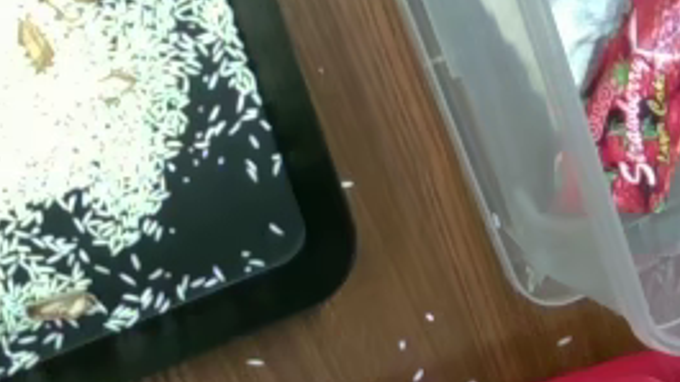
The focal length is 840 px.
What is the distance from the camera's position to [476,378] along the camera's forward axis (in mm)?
364

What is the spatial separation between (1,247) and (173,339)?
7.4cm

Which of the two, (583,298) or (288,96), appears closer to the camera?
(288,96)

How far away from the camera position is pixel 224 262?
13.01 inches

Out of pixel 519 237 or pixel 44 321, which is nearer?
pixel 44 321

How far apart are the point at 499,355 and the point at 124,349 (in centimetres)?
16.2

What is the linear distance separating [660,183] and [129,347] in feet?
0.759

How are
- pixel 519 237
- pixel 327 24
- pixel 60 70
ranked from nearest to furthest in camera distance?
1. pixel 60 70
2. pixel 327 24
3. pixel 519 237

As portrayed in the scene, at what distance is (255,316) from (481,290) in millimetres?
100

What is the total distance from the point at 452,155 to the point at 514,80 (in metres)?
0.038

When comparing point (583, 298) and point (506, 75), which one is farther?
point (583, 298)

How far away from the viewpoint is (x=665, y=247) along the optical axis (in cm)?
37.3

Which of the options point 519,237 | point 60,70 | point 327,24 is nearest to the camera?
point 60,70

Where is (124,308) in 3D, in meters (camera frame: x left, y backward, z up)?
(0.085, -0.322, -0.047)

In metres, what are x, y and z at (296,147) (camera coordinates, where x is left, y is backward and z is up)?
(0.018, -0.332, 0.017)

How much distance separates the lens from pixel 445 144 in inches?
13.85

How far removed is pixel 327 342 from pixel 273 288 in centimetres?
3.5

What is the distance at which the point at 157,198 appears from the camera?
0.322m

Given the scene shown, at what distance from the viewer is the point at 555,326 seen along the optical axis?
0.372 metres

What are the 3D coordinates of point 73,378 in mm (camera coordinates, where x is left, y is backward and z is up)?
(104, -314, -73)

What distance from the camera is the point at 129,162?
0.319 metres

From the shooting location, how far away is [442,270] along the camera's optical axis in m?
0.356

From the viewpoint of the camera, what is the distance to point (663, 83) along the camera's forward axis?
1.139 feet
